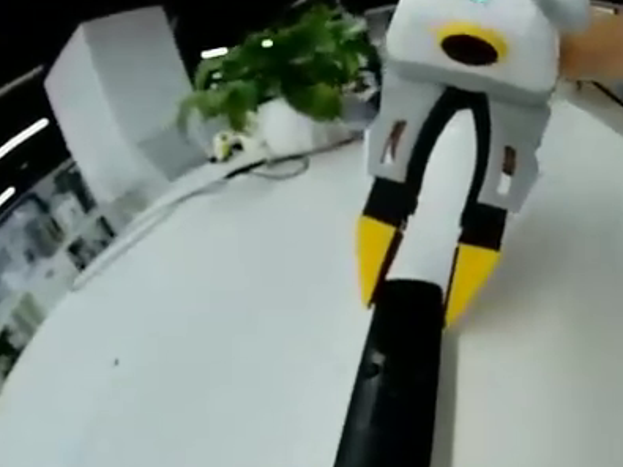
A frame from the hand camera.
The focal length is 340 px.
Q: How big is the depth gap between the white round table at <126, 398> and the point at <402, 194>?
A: Around 7.0 centimeters deeper.
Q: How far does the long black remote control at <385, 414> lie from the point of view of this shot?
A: It's roughly 11.4 centimeters from the lens.
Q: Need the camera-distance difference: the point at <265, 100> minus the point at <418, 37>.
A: The point at <265, 100> is 42.3 centimeters farther back.
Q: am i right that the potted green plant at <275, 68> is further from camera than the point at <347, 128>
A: No
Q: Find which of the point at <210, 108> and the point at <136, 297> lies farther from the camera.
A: The farther one is the point at <210, 108>.
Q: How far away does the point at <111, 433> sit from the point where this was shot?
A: It's about 21.1 centimeters away.
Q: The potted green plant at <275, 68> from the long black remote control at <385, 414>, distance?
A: I get 55.7 centimeters.
